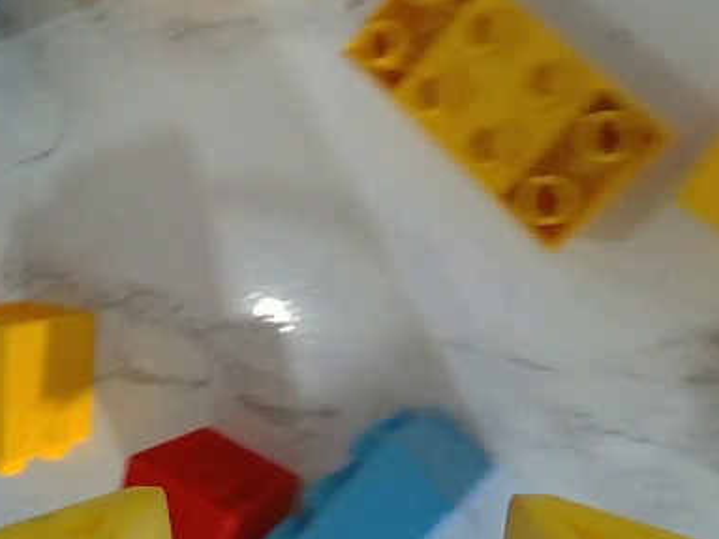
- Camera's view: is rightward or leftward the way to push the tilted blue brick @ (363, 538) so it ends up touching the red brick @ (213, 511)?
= leftward
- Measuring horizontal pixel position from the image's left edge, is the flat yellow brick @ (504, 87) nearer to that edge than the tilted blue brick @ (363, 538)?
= no
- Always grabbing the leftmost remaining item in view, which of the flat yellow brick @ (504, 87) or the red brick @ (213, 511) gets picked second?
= the flat yellow brick
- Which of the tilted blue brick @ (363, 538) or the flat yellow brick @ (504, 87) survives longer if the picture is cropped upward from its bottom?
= the flat yellow brick
